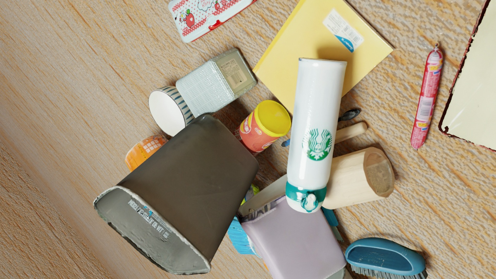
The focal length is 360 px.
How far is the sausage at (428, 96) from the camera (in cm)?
46.5
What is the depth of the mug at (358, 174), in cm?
57.1
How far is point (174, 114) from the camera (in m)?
0.763
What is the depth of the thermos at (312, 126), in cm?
51.9
